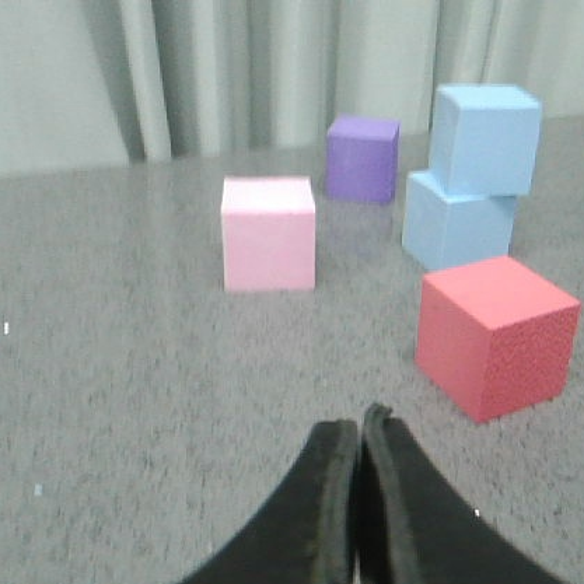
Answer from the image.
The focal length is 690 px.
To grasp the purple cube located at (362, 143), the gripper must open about 6 centimeters.
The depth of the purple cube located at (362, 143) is 60 centimeters.
